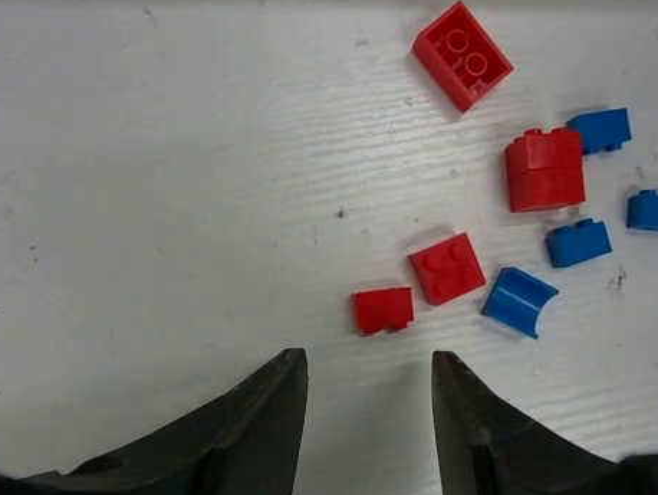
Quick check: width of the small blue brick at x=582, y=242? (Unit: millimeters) The small blue brick at x=582, y=242 measures 11 millimeters across.
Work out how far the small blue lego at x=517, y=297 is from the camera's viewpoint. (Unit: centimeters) The camera is separated from the small blue lego at x=517, y=297 by 16.3 centimeters.
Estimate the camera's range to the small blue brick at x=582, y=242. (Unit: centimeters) The small blue brick at x=582, y=242 is at a depth of 16.4 centimeters.
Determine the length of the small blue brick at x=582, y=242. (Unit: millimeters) In the real world, the longest dimension of the small blue brick at x=582, y=242 is about 18 millimeters.
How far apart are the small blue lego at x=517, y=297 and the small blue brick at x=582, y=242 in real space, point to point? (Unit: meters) The vector from the small blue lego at x=517, y=297 to the small blue brick at x=582, y=242 has a length of 0.025 meters.
